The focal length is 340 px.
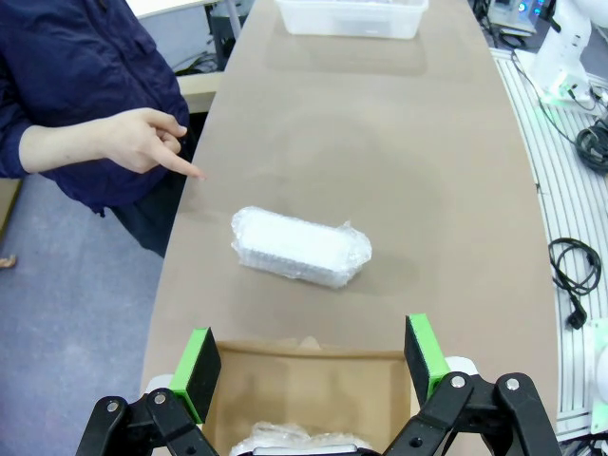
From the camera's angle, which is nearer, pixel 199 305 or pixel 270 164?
pixel 199 305

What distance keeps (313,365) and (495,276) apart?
0.939 ft

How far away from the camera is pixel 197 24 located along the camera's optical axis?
2.25 meters

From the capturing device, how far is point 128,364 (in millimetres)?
1353

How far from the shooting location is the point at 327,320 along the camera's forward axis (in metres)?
0.45

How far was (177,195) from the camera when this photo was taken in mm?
783

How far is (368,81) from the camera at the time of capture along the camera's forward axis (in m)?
0.62

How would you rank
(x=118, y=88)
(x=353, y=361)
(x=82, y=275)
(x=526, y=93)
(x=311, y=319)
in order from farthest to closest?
1. (x=82, y=275)
2. (x=526, y=93)
3. (x=118, y=88)
4. (x=311, y=319)
5. (x=353, y=361)

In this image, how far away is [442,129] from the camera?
0.56 meters

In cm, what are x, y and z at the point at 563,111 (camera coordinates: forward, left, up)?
(73.7, -72.1, 34.3)

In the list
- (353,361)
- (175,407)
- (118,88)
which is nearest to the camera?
(175,407)

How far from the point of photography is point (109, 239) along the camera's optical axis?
1.62m

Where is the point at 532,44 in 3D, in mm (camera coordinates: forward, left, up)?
(2011, -1773, 1493)

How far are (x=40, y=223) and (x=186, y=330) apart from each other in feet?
6.46

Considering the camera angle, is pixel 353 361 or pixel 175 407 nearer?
pixel 175 407

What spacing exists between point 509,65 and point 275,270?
3.036 ft

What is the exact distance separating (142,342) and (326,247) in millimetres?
1350

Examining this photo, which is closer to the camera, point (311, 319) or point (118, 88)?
point (311, 319)

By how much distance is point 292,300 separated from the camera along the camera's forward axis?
0.46 meters

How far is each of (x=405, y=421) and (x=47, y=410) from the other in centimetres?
183.5

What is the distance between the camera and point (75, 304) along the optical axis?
1488 mm

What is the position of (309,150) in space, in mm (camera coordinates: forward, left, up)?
(557, -3, 137)

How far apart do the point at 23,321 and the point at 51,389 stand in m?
0.46
